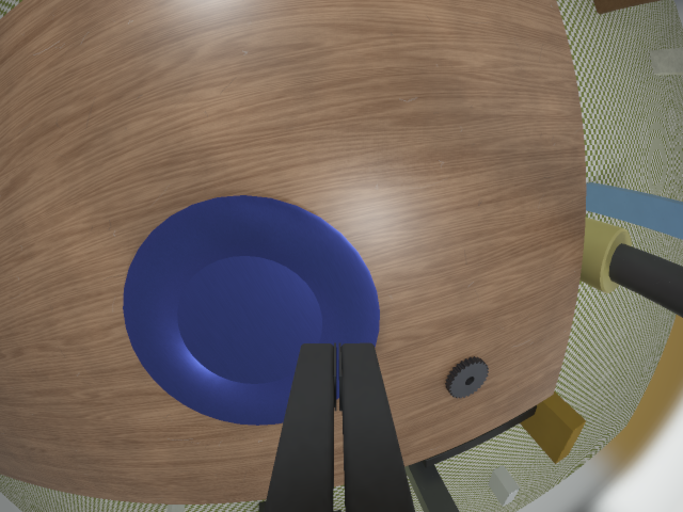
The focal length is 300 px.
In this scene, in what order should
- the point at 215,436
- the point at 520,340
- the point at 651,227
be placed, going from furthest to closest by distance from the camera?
the point at 651,227
the point at 520,340
the point at 215,436

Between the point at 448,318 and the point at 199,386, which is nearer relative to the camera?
the point at 199,386

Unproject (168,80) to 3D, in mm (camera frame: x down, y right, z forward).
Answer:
(-120, -119, 160)

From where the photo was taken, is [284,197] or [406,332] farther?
[406,332]

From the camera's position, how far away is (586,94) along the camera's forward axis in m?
1.034

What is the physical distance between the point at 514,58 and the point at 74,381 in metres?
0.525

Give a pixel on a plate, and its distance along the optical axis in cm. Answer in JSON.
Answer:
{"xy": [243, 303], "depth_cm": 21.4}

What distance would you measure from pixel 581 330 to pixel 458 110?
6.729 feet

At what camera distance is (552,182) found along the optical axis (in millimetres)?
244

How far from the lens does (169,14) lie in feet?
0.469

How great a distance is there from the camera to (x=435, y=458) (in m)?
1.174

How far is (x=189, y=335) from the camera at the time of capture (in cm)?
21.3

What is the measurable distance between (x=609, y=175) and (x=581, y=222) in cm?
162.1

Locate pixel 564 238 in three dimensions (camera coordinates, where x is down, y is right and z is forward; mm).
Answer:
(-19, 241, 267)

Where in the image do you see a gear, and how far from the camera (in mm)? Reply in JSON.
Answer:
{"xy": [464, 371], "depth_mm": 274}

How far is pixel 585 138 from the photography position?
1.101m

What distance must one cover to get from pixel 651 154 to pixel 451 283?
2475 millimetres

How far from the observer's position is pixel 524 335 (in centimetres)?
29.5

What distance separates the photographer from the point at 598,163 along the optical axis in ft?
3.816
